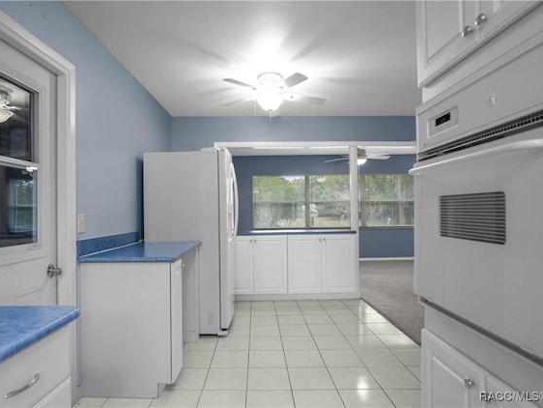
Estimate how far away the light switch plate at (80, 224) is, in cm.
214.5
